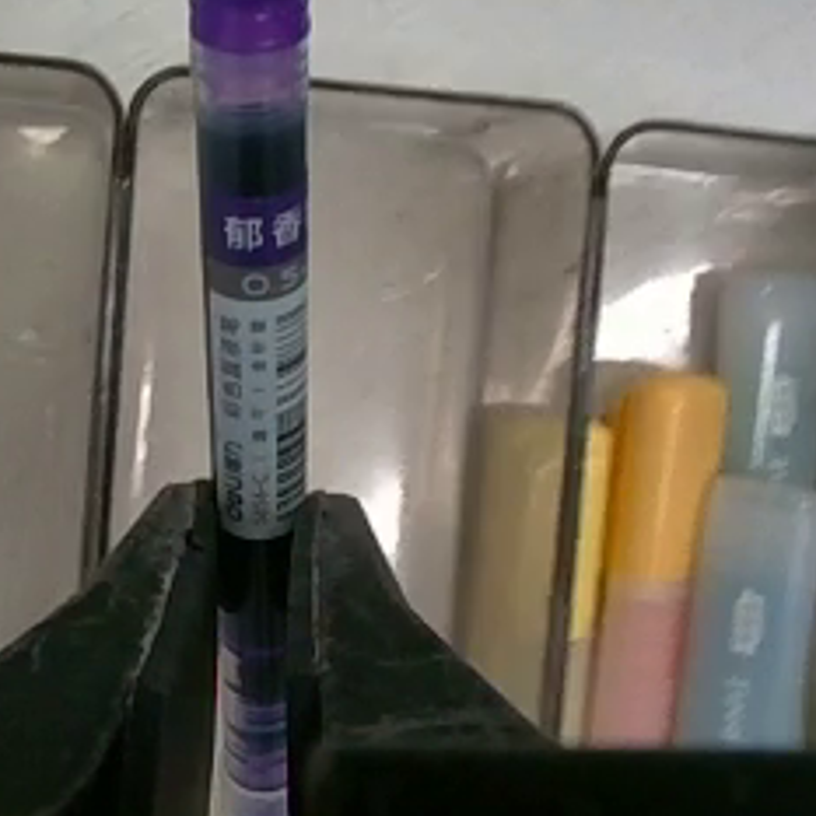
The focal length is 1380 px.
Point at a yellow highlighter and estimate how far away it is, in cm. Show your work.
Position in the image: (670, 418)
Endpoints: (609, 556), (696, 563)
Size in pixels = √((696 − 609)² + (563 − 556)²) = 87 px
Physical size ≈ 1.8 cm
Distance = focal length × physical size ÷ size in pixels = 1380 × 1.8 ÷ 87 = 28.6 cm
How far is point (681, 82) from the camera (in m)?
0.292
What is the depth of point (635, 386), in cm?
28.1
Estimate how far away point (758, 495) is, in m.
0.273
